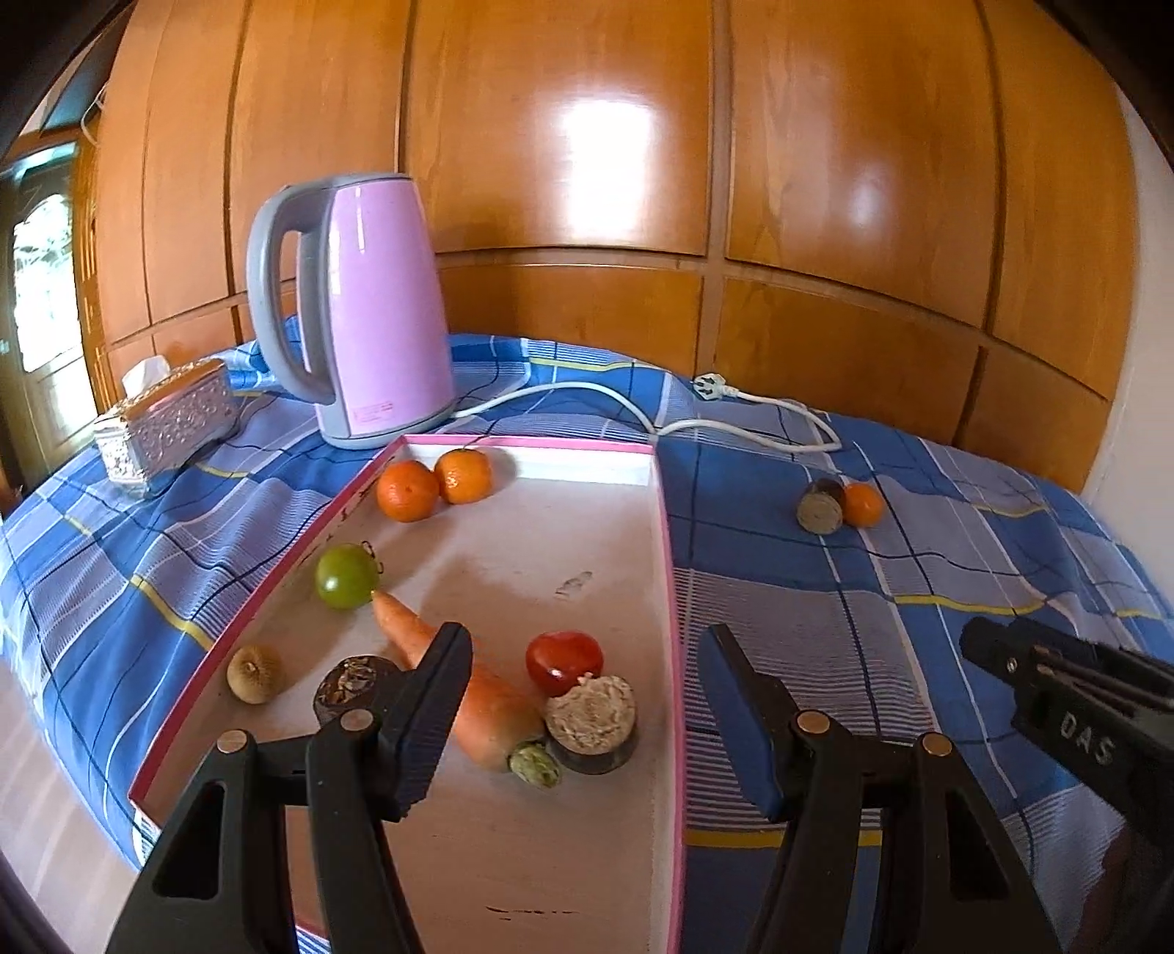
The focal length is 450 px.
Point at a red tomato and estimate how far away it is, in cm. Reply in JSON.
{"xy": [560, 657], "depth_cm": 16.3}
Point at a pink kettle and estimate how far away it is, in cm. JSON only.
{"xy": [376, 369], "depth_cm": 33.6}
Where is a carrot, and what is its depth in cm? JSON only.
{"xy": [499, 726], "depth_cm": 13.2}
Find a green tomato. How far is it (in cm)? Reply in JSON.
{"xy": [348, 568], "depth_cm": 19.6}
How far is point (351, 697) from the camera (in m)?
0.139
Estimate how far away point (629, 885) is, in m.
0.107
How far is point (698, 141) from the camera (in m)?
0.359
